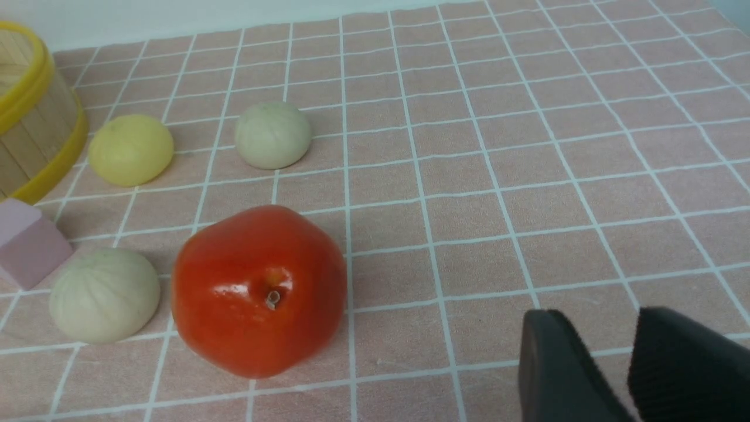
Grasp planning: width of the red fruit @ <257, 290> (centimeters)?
7.7 cm.

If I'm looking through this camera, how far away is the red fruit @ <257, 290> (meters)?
0.212 m.

